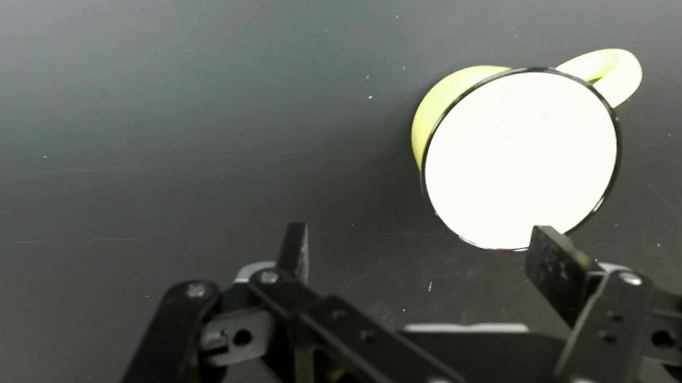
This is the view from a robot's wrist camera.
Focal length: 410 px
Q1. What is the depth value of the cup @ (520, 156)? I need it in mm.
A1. Close to 198 millimeters.

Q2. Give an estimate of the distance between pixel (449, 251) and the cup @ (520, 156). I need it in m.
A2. It's about 0.134 meters.

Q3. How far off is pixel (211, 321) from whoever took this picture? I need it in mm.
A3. Depth: 100 millimeters.

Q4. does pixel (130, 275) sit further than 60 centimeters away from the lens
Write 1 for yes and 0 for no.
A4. 0

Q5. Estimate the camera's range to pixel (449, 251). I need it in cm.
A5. Around 31.6 centimeters.

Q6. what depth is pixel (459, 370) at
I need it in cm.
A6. 8.4 centimeters or so.

